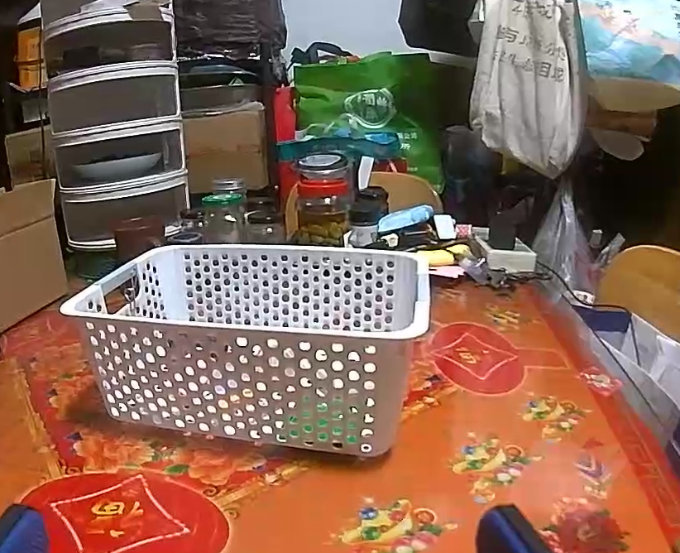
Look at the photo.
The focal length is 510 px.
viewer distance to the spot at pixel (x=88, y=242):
816 mm
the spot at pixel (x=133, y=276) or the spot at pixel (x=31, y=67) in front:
The spot at pixel (x=133, y=276)
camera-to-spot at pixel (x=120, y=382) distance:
398 mm
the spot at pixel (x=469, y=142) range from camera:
1338 mm
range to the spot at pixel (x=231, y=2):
1142 mm
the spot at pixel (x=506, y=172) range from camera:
1309 mm
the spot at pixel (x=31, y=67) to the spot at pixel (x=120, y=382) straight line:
1259 mm
